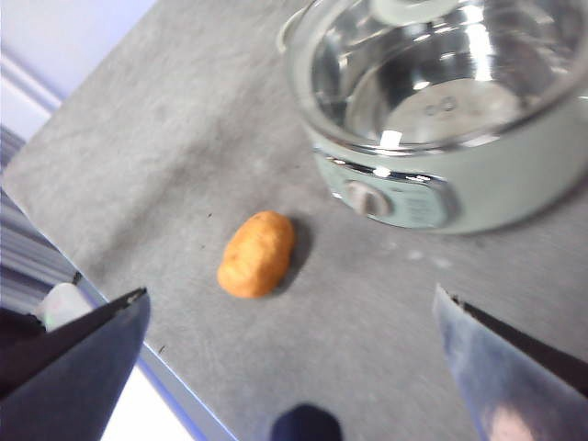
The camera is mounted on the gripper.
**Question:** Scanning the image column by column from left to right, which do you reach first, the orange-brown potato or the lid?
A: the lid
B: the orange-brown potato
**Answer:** B

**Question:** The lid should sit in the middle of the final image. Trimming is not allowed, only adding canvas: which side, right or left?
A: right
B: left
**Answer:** A

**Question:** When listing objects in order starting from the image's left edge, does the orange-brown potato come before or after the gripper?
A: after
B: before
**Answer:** B

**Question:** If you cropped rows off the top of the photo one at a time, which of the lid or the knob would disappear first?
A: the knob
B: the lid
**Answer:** B

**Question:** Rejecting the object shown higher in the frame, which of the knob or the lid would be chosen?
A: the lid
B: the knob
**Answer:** B

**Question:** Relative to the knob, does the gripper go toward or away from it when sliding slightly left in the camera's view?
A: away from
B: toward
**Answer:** A

